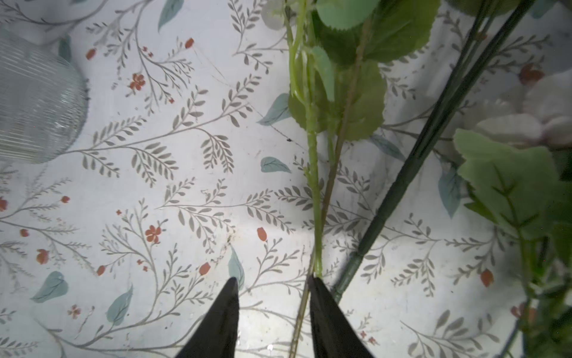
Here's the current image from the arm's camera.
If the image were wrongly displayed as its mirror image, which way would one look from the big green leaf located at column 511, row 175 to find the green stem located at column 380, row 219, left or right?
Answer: right
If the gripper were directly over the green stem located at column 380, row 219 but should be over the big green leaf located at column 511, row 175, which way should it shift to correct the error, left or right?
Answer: right
